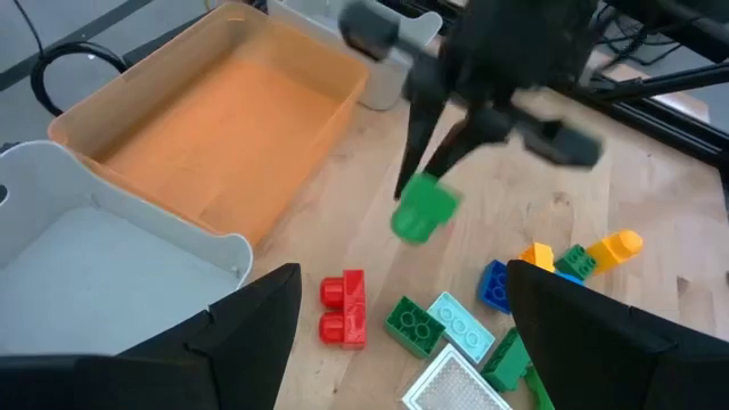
<question>depth of the green brick @ (x=424, y=210)
No need to be exact. Don't use digits.</question>
<answer>Twenty-four centimetres</answer>
<question>Pixel (x=79, y=207) or pixel (x=334, y=84): which one is farther away from the camera?</question>
<answer>Pixel (x=334, y=84)</answer>
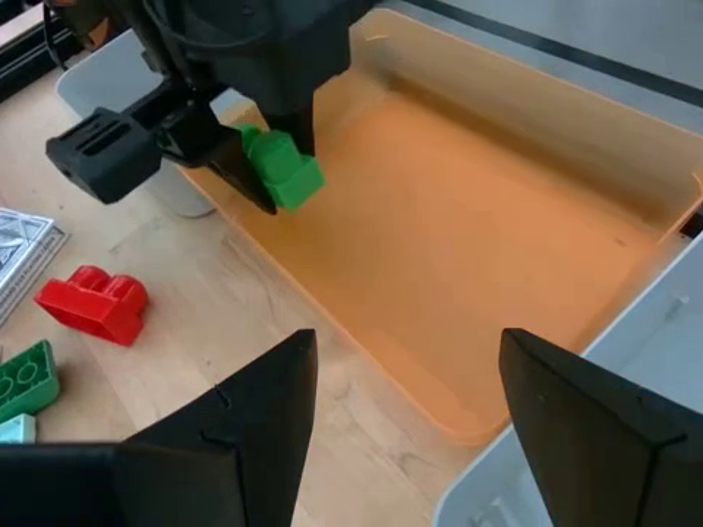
<question>depth of pixel (x=309, y=34)
No need to be exact. Don't use digits.</question>
<answer>Eighteen centimetres</answer>
<question>The orange bin @ (x=507, y=220) or pixel (x=677, y=46): which one is farther away from the camera?</question>
<answer>Pixel (x=677, y=46)</answer>
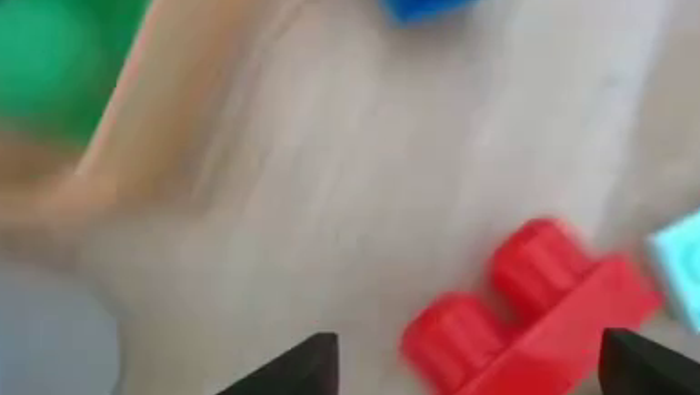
<question>depth of the red brick @ (x=526, y=335)
No need to be exact. Don't use digits.</question>
<answer>Fourteen centimetres</answer>
<question>Pixel (x=377, y=366) or pixel (x=168, y=0): which one is farther away from the camera?</question>
<answer>Pixel (x=377, y=366)</answer>
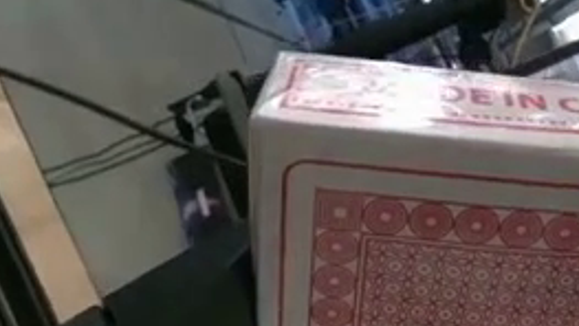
<question>depth of pixel (x=322, y=258)
No need to be exact. Don't use digits.</question>
<answer>Nine centimetres</answer>
<question>Pixel (x=309, y=16) or pixel (x=425, y=175): which one is farther away from the camera?</question>
<answer>Pixel (x=309, y=16)</answer>
